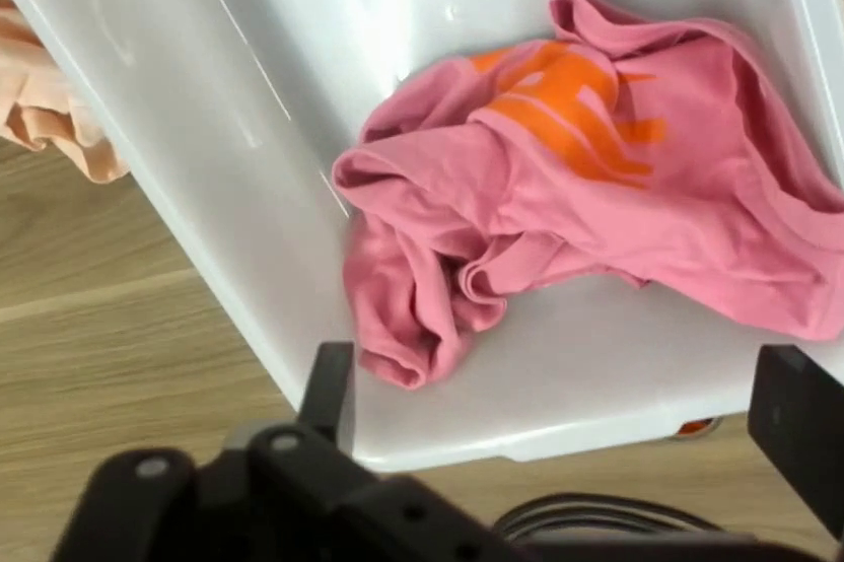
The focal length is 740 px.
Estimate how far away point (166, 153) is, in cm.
32.4
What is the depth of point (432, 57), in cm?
36.1
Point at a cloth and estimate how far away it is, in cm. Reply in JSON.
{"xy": [586, 153], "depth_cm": 31.3}
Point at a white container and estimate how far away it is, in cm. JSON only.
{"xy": [234, 16], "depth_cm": 36.9}
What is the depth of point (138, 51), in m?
0.324
